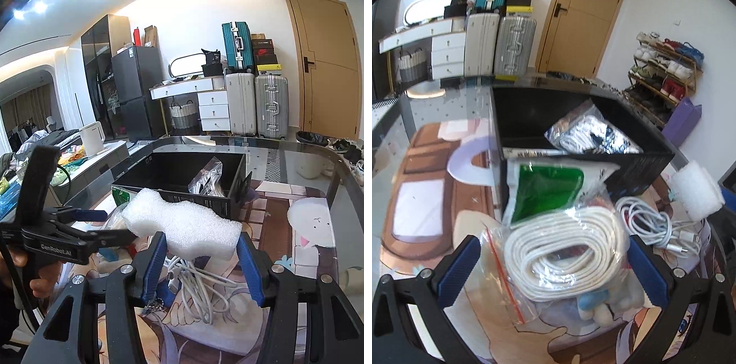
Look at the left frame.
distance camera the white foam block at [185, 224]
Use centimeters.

Approximately 11.6 centimeters

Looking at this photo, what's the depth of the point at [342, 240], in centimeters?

Approximately 15.0 centimeters

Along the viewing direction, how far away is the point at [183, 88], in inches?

Approximately 76.7 inches

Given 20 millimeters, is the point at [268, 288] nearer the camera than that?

No

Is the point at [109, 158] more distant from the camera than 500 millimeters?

Yes

